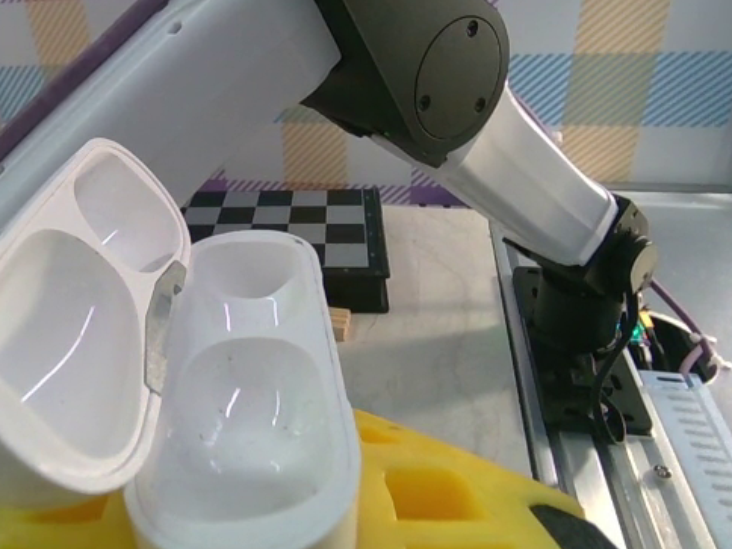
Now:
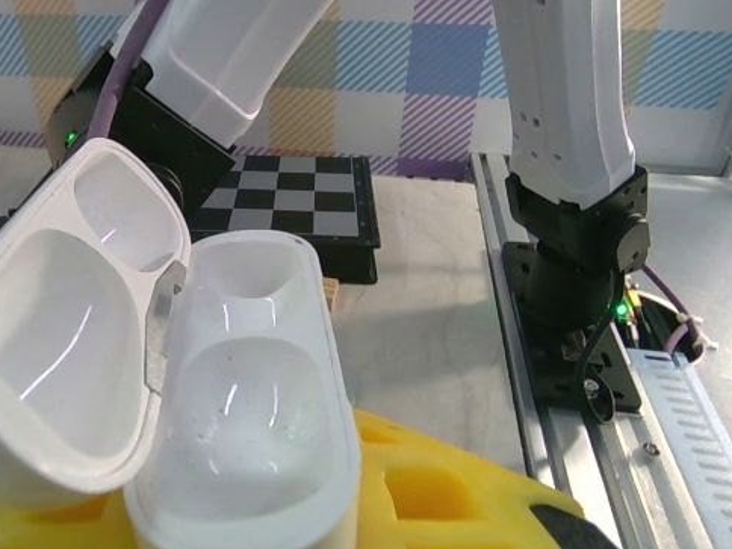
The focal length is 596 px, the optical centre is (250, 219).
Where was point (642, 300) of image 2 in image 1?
[654, 321]
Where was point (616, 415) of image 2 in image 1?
[627, 437]
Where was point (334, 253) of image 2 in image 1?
[346, 284]
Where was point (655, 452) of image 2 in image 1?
[666, 475]
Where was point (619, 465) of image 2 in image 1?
[630, 488]
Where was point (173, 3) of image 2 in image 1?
moved
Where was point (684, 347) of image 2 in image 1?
[698, 367]
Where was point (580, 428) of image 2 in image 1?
[590, 452]
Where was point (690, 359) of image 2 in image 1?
[704, 379]
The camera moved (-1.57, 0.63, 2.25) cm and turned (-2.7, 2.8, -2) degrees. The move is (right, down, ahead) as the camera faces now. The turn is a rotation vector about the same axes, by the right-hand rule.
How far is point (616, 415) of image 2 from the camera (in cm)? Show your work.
Same point in image 1: (627, 437)
Lens distortion: small
With the camera's turn undone = (627, 437) rotated by (2.7, -2.8, 2) degrees = (575, 412)
Parallax in x = 575 - 616 = -41 px
Pixels from centre = 575 - 250 = 325 px
Depth = (focal length * move right - pixels from centre * move ahead) / parallax = (596 * (-1.57) - 325 * 2.25) / (-41) = (-935.72 - 731.25) / (-41) = -1666.97 / (-41) = 40.7 cm
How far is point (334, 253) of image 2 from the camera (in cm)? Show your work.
Same point in image 1: (346, 284)
Lens distortion: small
With the camera's turn undone = (346, 284) rotated by (2.7, -2.8, 2) degrees = (314, 258)
Parallax in x = 314 - 334 = -20 px
Pixels from centre = 314 - 250 = 64 px
Depth = (focal length * move right - pixels from centre * move ahead) / parallax = (596 * (-1.57) - 64 * 2.25) / (-20) = (-935.72 - 144) / (-20) = -1079.72 / (-20) = 54.0 cm
